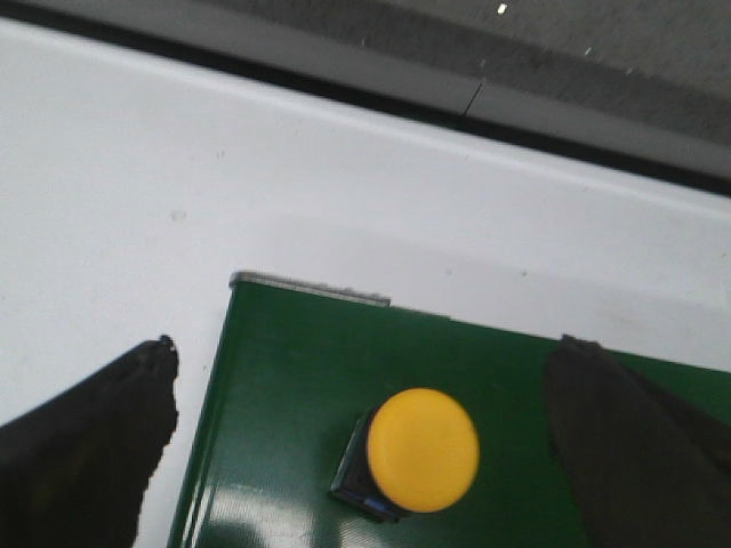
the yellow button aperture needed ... 0.039 meters
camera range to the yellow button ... 0.195 meters
